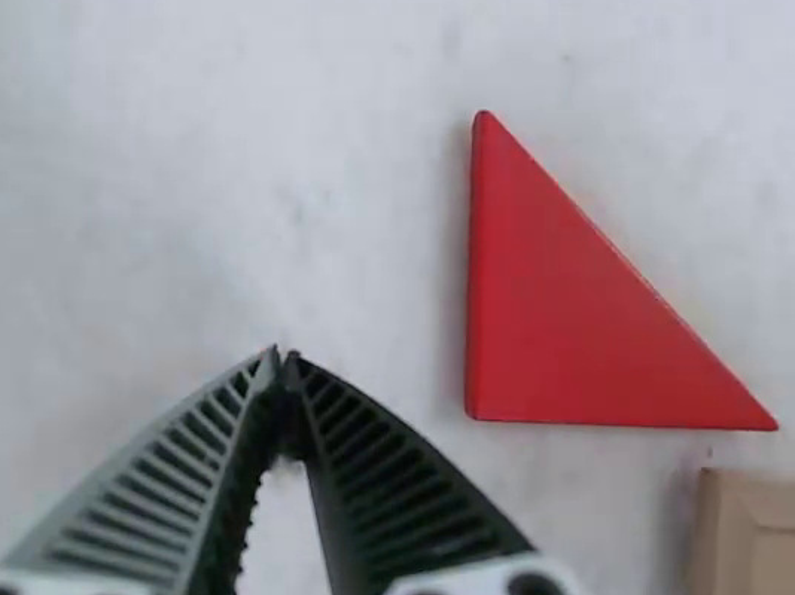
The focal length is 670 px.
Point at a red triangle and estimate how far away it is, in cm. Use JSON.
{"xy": [559, 313], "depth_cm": 14.1}
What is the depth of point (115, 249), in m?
0.145
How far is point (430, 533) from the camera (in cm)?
8.6
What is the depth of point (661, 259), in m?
0.152
